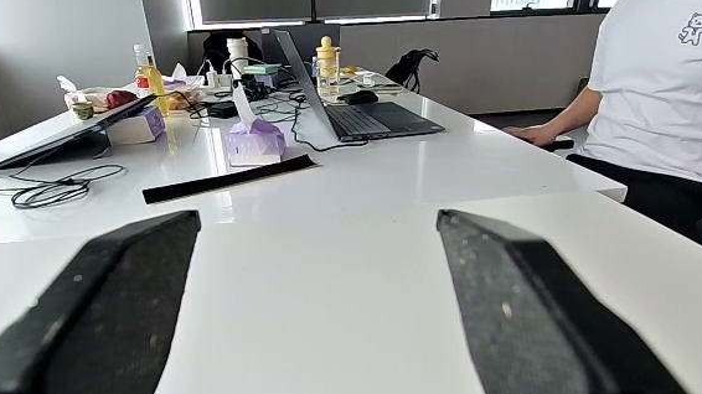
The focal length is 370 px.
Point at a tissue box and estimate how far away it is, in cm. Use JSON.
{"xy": [257, 146], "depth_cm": 66.9}
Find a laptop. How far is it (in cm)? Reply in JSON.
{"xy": [378, 119], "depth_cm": 91.7}
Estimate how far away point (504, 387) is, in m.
0.068
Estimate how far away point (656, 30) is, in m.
0.847
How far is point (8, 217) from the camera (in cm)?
52.6
